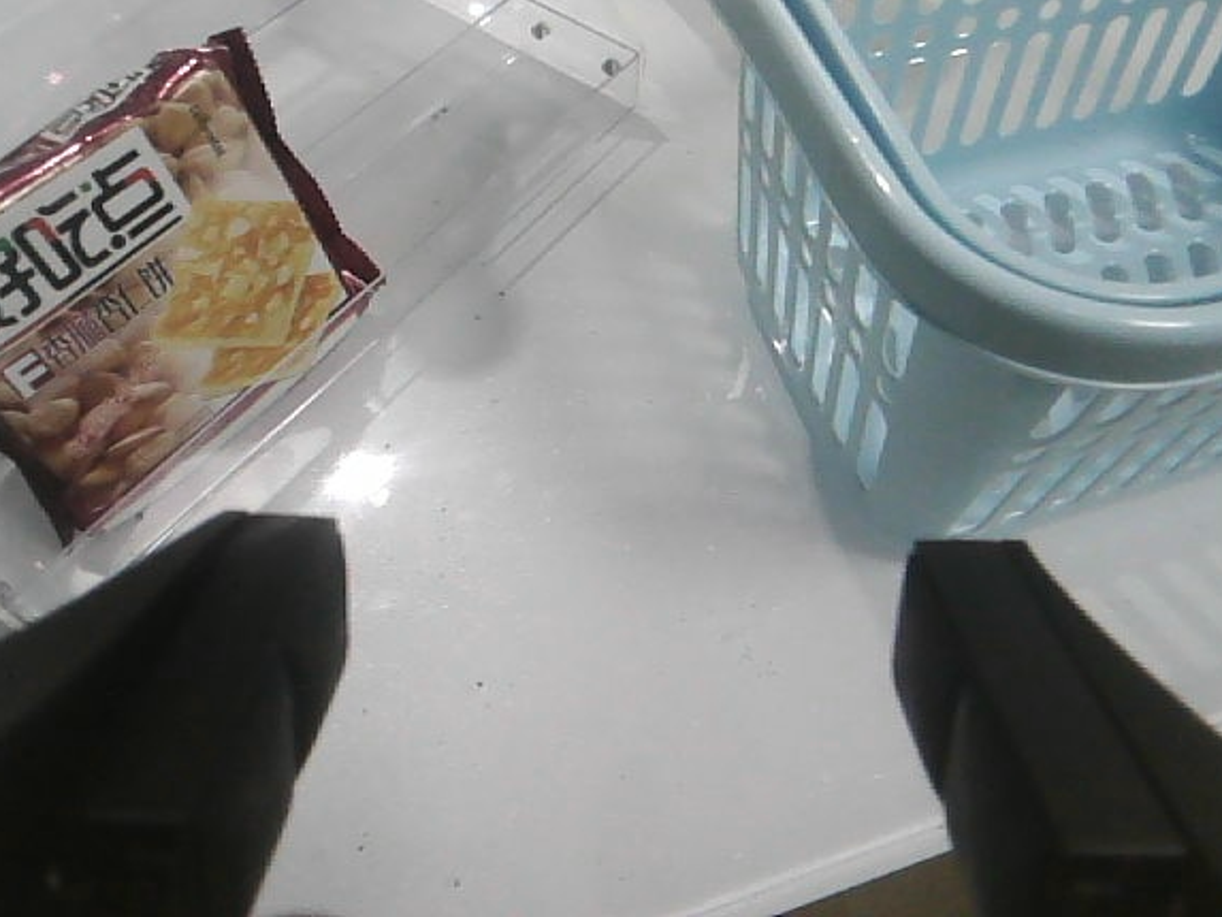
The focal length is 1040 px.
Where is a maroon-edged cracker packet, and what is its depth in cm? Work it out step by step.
Position in the image: (135, 291)
Edge pixels: (40, 132), (233, 419)
Apparent size = sqrt((233 - 40)^2 + (419 - 132)^2) = 346 px
Actual size ≈ 11.5 cm
Distance = focal length * actual size / apparent size = 1040 * 11.5 / 346 = 34.6 cm
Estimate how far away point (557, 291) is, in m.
0.453
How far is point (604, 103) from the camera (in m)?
0.524
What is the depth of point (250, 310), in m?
0.380
